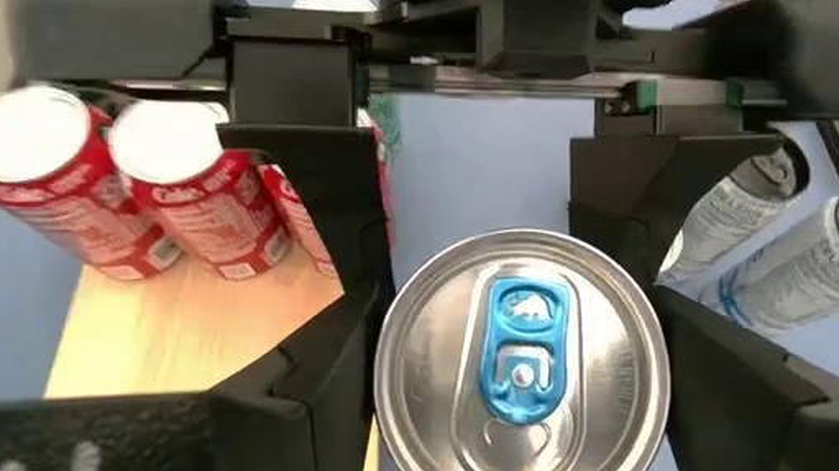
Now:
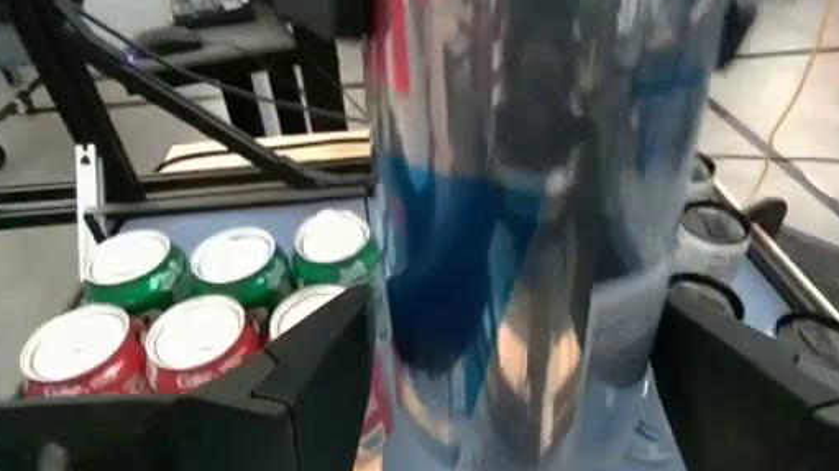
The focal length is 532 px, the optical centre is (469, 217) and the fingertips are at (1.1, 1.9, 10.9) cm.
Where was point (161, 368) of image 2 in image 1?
[135, 179]
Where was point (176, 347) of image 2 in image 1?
[148, 154]
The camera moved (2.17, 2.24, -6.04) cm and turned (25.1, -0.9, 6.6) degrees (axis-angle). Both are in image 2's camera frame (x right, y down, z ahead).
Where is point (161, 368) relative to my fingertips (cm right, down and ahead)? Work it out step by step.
Match in image 1: (135, 179)
Lens distortion: small
With the camera's turn undone = (135, 179) rotated by (-25.1, 0.9, -6.6) degrees = (131, 463)
Shift in y = 463 - 368 = 95 px
Pixels from centre = 463 - 217 = 246 px
Depth = (focal length × move down - pixels from centre × move ahead) / shift = (532 × 2.24 - 246 × (-6.04)) / 95 = (1191.68 - (-1485.84)) / 95 = 2677.52 / 95 = 28.2 cm
Right of the camera ≈ -16.5 cm
Down from the camera ≈ 8.1 cm
From the fingertips = (right, down, depth) - fingertips = (-16.5, 8.1, 28.2) - (1.1, 1.9, 10.9) = (-17.6, 6.2, 17.3) cm
Between the fingers? no
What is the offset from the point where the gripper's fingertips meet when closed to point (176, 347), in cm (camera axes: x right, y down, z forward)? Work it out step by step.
Match in image 1: (148, 154)
Lens distortion: small
With the camera's turn undone = (148, 154) rotated by (-25.1, 0.9, -6.6) degrees = (149, 433)
Shift in y = 433 - 347 = 86 px
Pixels from centre = 433 - 217 = 216 px
Depth = (focal length × move down - pixels from centre × move ahead) / shift = (532 × 2.24 - 216 × (-6.04)) / 86 = (1191.68 - (-1304.64)) / 86 = 2496.32 / 86 = 29.0 cm
Right of the camera ≈ -16.2 cm
Down from the camera ≈ 7.2 cm
From the fingertips = (right, down, depth) - fingertips = (-16.2, 7.2, 29.0) - (1.1, 1.9, 10.9) = (-17.3, 5.3, 18.1) cm
Between the fingers? no
